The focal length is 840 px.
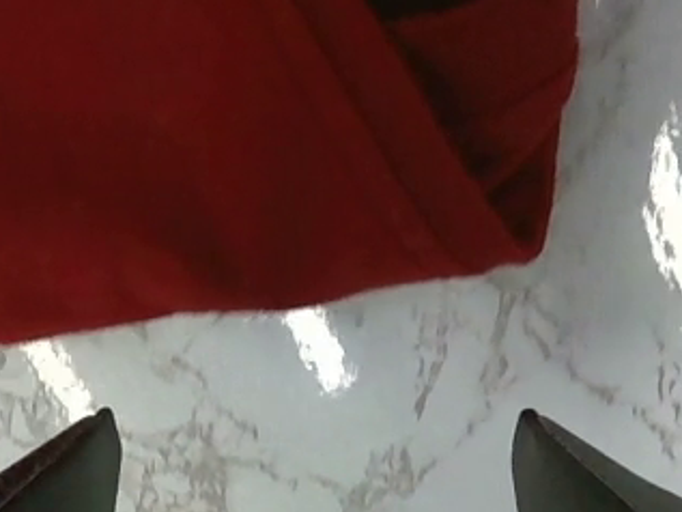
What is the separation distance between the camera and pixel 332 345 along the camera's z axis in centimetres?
17.5

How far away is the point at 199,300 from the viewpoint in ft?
0.541

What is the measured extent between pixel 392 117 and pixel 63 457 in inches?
2.95

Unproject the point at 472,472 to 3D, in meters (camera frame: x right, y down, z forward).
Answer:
(0.029, 0.047, 0.182)

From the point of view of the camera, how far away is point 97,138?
156 mm

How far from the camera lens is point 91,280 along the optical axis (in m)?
0.165

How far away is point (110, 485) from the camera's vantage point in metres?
0.141

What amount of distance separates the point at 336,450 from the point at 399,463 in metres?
0.014

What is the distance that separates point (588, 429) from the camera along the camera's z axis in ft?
0.567

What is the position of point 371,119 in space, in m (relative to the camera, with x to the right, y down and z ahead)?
(0.005, -0.023, 0.144)

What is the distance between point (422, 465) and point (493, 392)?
0.98 inches

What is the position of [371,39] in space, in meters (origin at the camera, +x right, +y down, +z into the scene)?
(0.005, -0.034, 0.137)

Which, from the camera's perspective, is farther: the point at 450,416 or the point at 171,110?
the point at 450,416

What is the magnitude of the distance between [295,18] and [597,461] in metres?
0.084

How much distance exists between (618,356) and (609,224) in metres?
0.028

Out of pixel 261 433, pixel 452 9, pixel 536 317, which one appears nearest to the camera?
pixel 452 9

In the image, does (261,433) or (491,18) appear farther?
(261,433)

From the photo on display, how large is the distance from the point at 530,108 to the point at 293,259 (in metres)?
0.050

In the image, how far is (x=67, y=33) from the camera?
5.89 inches

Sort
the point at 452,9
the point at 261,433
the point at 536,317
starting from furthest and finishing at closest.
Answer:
the point at 261,433, the point at 536,317, the point at 452,9

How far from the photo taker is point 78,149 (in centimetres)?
15.6

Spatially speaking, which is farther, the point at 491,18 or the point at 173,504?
the point at 173,504

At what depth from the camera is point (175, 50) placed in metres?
0.148
